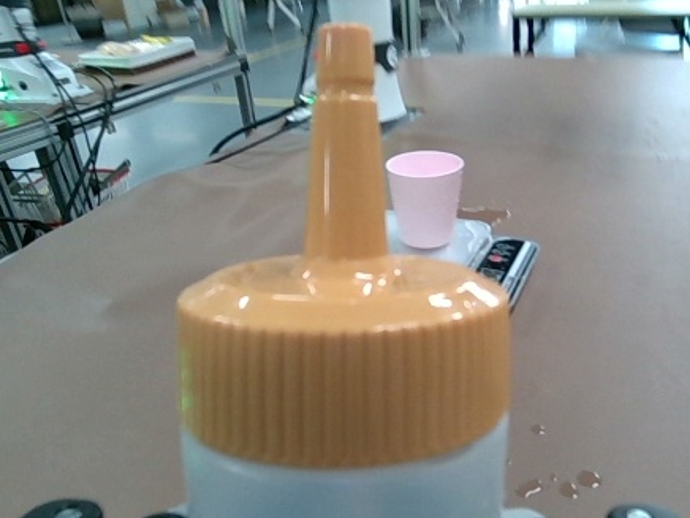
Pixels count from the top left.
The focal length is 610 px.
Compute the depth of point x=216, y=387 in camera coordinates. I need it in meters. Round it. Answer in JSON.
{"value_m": 0.08}

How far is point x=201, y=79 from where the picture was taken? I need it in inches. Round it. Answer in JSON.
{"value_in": 77}

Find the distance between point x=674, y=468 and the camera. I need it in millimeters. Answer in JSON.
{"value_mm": 392}

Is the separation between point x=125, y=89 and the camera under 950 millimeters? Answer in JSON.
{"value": false}

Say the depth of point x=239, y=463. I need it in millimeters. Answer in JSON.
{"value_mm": 84}

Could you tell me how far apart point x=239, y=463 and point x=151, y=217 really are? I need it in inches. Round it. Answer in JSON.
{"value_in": 32}

